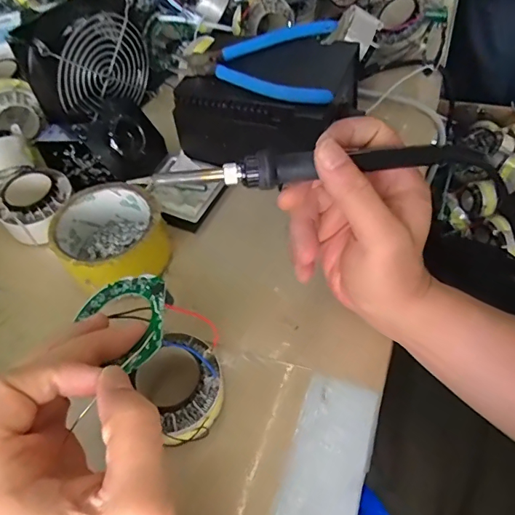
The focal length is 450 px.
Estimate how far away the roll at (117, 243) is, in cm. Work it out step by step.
Edges: (50, 249), (163, 221)
True span ≈ 9.5 cm
Apparent span = √((163 - 50)² + (249 - 221)²) = 116 px
Distance = focal length · true span / apparent span = 450 · 9.5 / 116 = 36.9 cm
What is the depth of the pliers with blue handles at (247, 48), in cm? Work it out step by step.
Edges: (185, 61), (337, 22)
True span ≈ 13.5 cm
Apparent span = √((337 - 185)² + (61 - 22)²) = 157 px
Distance = focal length · true span / apparent span = 450 · 13.5 / 157 = 38.7 cm
